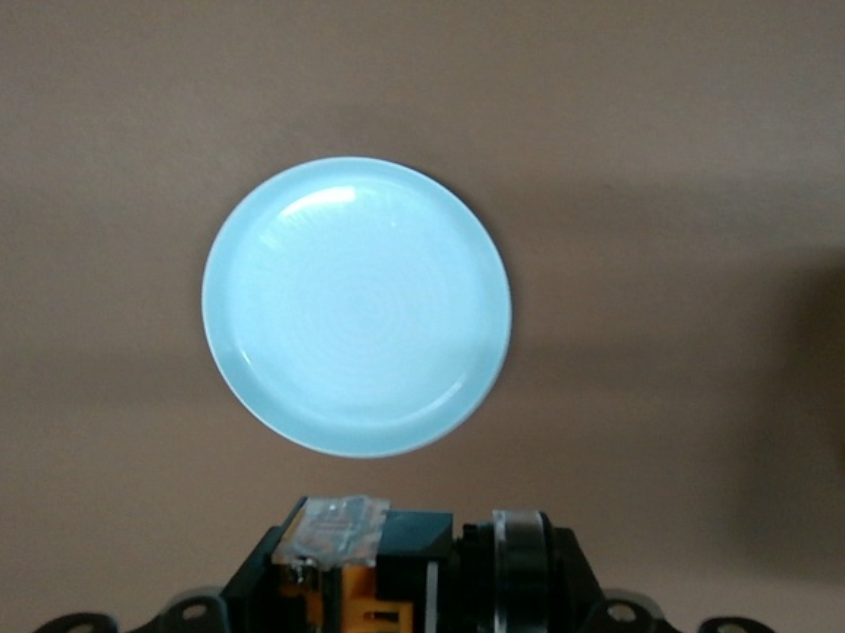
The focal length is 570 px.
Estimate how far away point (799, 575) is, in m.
0.44
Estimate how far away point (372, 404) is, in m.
0.37
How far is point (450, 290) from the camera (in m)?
0.35
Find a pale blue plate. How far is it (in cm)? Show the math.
Pixel: (355, 295)
Opposite edges: (203, 307), (510, 307)
Span in pixels = 510 - 203 = 307 px
True span ~ 18.5 cm
Distance = focal length * true span / span in pixels = 570 * 18.5 / 307 = 34.3 cm
